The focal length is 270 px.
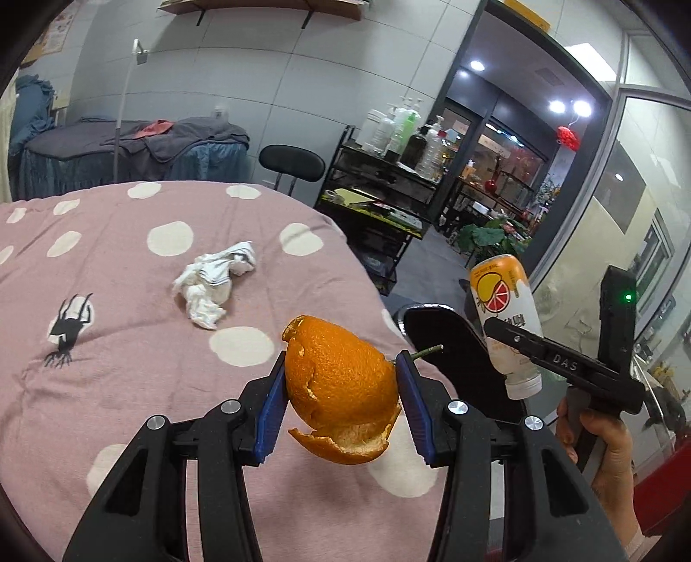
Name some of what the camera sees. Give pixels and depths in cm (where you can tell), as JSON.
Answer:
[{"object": "orange peel", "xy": [341, 385], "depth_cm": 9.5}, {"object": "bin", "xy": [449, 342], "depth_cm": 52.5}, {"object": "crumpled white tissue", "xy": [214, 283], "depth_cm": 27.0}, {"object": "blue draped bed", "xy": [130, 151]}, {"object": "black stool", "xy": [292, 162], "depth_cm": 102.4}, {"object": "pink spotted bedcover", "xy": [130, 381], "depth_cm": 14.5}]

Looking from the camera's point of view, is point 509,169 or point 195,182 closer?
point 195,182

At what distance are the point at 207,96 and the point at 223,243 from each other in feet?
4.36

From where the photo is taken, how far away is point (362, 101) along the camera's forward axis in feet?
3.30

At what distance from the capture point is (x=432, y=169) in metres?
0.78

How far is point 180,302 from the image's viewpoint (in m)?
0.26

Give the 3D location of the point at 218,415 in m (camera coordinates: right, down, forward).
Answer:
(-0.040, 0.039, 0.069)

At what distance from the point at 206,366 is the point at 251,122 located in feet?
4.38

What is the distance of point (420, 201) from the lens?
803 millimetres

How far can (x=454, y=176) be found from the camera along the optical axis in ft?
12.49

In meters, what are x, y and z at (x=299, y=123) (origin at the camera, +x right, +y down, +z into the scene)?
(-0.232, -0.806, 1.093)

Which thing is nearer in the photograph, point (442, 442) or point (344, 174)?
point (442, 442)

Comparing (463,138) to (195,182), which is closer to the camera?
(195,182)

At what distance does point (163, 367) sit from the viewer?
17.2 cm

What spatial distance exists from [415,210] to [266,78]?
3.317 feet

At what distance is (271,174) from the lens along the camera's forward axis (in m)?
1.24

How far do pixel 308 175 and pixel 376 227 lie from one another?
15.73 inches

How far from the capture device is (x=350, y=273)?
0.36m
